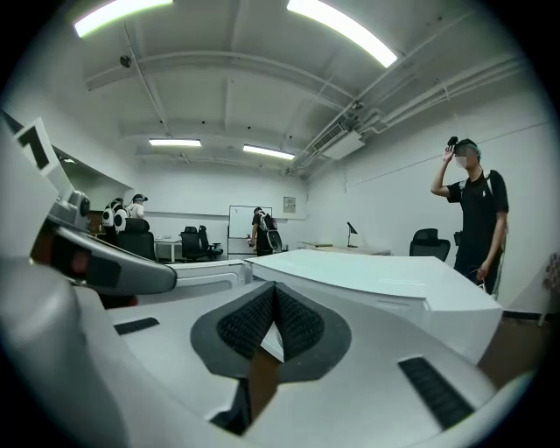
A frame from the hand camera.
Pick the nearer of the point at (342, 228) and the point at (300, 181). Reply in plain English.
Should be the point at (342, 228).

Depth reading at the point at (215, 161)? [meters] Reply in plain English.
3.62 meters, roughly.

Please estimate how far the point at (342, 228) lies from the point at (244, 161). [meters] Reply in plain English.
approx 3.32 meters

How much distance lies between the point at (330, 214) and the point at (300, 181), point to point? [meters] Reply in plain English.
roughly 1.88 meters

